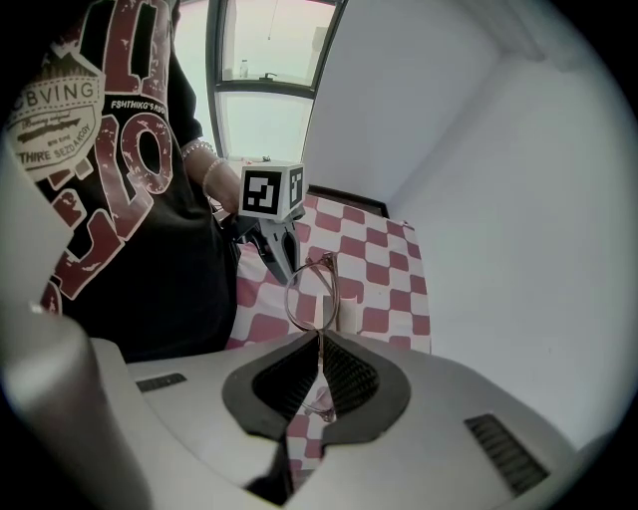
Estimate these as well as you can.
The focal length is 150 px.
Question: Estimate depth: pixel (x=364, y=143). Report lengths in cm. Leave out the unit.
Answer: 109.7

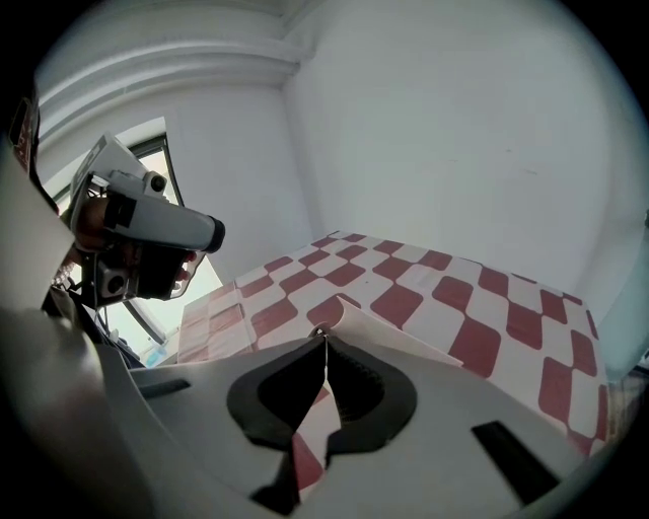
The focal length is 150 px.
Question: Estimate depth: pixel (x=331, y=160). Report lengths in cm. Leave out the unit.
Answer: 108.4

